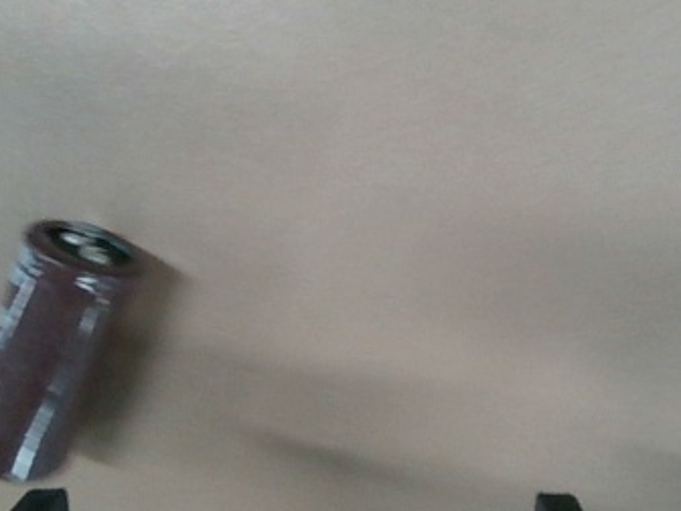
Judging by eye, the spot at pixel (19, 479) is 7.7 inches from the camera.
The distance between the lens and the dark purple capacitor at pixel (51, 347) is 7.4 inches.
Relative to the camera, the spot at pixel (414, 69) sits at a depth of 7.4 inches.
Straight-line distance, the spot at pixel (651, 242) to the dark purple capacitor at pixel (51, 347): 5.7 inches.
The spot at pixel (339, 65) lies at roughly 7.5 inches from the camera.
The spot at pixel (414, 69) lies at a distance from the spot at pixel (663, 503) of about 5.0 inches.
Judging by eye, the spot at pixel (651, 242) is 7.4 inches from the camera.
The vector from the spot at pixel (339, 65) to the spot at pixel (19, 479) has a length of 5.0 inches.
